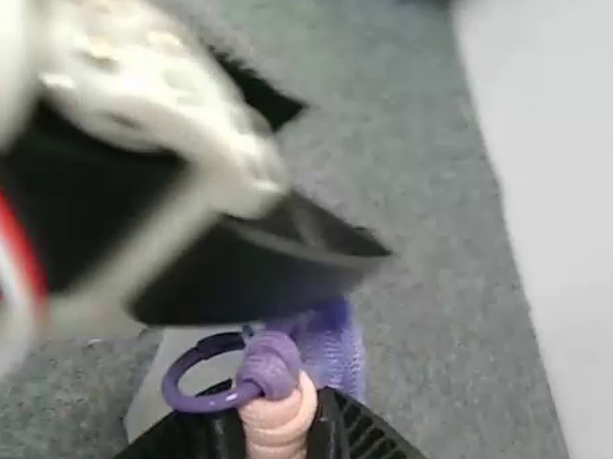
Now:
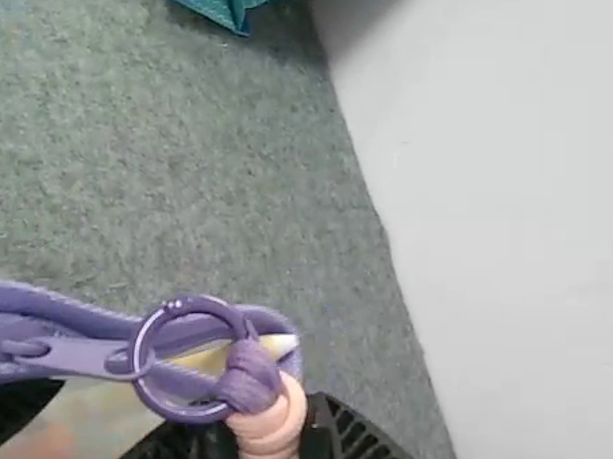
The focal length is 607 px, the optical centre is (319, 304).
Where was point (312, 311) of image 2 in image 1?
[421, 259]
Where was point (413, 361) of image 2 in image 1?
[520, 316]
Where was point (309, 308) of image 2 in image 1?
[419, 257]
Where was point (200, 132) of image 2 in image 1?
[321, 77]
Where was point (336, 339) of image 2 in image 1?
[444, 290]
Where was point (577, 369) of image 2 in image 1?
out of view
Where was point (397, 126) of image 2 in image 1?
[523, 71]
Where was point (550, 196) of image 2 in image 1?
out of view
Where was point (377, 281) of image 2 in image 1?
[488, 233]
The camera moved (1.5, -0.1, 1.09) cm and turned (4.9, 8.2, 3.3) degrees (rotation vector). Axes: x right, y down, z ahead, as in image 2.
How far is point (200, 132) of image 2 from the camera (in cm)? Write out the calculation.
In image 1: (321, 77)
Lens distortion: small
With the camera's turn undone = (321, 77) rotated by (-4.9, -8.2, -3.3) degrees = (223, 135)
Parallax in x = 223 − 200 = 23 px
Pixels from centre = 223 − 319 = -96 px
Depth = (focal length × move right − pixels from centre × move ahead) ÷ parallax = (607 × 1.5 − (-96) × 1.09) ÷ 23 = (910.5 − (-104.64)) ÷ 23 = 1015.14 ÷ 23 = 44.1 cm
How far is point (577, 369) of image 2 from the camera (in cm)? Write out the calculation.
In image 1: out of view, so can't triangulate
Estimated depth ≈ 42.2 cm
